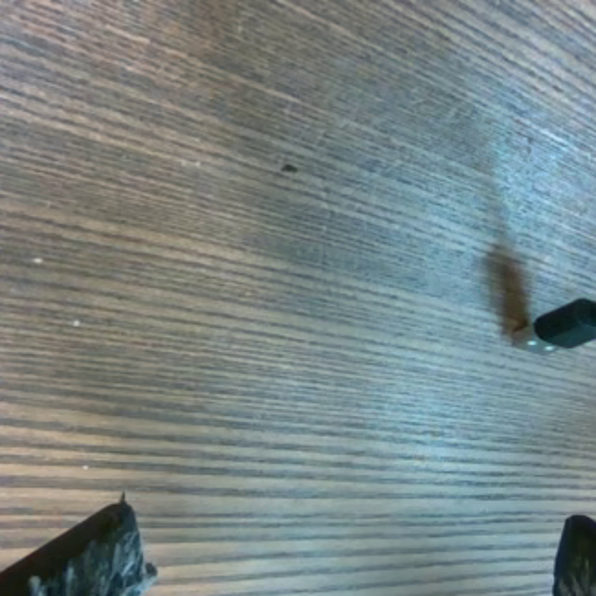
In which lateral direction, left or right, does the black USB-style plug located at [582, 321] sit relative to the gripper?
Right.
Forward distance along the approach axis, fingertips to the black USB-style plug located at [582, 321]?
78 millimeters.
